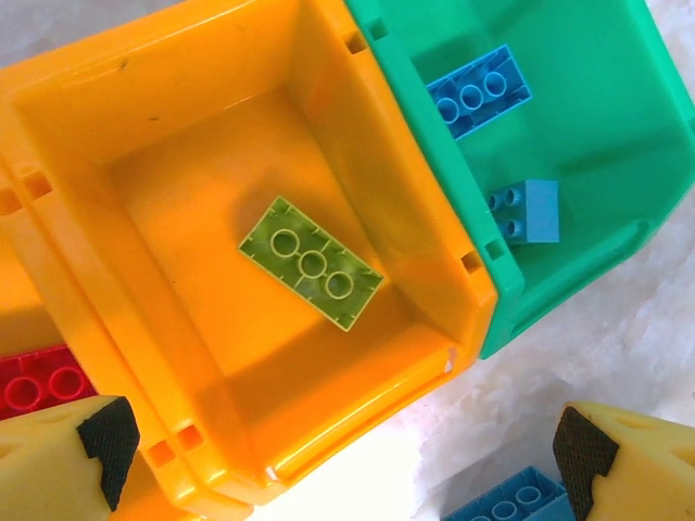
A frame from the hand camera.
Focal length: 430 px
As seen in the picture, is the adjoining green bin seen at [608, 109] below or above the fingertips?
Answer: Above.
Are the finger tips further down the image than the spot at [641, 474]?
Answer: No.
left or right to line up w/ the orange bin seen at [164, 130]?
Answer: Left.
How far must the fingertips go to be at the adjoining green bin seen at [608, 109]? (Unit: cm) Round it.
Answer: 20 cm.
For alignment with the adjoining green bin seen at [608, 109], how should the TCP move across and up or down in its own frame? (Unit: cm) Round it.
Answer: 13 cm to the right and 5 cm up.
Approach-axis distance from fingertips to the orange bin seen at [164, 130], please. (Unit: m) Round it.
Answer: 0.13 m.
